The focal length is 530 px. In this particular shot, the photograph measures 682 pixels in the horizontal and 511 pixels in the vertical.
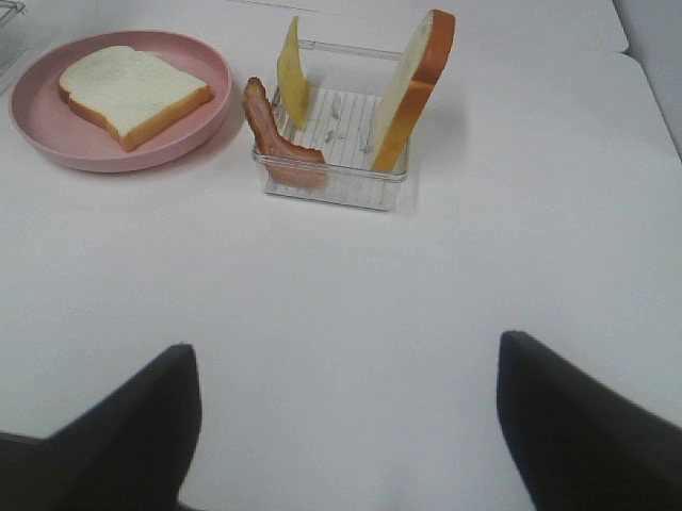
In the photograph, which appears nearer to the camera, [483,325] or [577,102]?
[483,325]

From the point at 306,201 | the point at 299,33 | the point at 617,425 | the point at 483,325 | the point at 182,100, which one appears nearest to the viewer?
the point at 617,425

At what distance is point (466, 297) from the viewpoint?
42.0 cm

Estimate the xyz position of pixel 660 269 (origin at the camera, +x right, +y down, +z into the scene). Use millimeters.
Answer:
(267, 28, 450)

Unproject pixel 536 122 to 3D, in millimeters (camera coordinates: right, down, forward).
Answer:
(208, -120, 569)

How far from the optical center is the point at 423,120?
0.561 metres

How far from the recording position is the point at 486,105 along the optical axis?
1.915ft

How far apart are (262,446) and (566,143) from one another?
1.376 ft

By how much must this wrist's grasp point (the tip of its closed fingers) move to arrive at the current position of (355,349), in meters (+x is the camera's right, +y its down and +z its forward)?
(0.010, 0.051, 0.264)

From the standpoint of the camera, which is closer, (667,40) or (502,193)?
(502,193)

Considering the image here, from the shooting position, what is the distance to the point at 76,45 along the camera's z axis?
56.3 cm

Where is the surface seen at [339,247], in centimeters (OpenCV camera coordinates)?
(-0.1, 1.0, 44.6)

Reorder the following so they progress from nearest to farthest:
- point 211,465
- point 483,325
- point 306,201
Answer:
point 211,465 < point 483,325 < point 306,201

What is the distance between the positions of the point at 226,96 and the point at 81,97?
135 mm

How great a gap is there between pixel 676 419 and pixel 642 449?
1.188ft

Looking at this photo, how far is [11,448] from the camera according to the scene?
0.333 m

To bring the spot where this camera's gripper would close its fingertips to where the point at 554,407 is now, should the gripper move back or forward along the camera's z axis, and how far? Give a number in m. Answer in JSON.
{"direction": "back", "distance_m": 0.027}

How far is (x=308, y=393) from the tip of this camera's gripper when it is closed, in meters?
0.254

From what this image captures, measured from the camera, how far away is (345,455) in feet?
1.106

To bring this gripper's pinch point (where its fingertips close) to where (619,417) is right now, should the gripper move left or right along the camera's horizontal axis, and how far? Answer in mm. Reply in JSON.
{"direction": "right", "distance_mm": 42}

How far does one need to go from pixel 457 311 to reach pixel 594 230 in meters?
0.161

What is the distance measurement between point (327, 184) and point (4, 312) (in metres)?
0.262

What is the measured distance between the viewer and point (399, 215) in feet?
1.553

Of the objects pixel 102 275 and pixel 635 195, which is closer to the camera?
pixel 102 275

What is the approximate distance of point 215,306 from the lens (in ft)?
1.320

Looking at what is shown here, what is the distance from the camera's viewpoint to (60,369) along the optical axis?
36.5 centimetres

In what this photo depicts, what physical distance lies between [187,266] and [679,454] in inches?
15.38
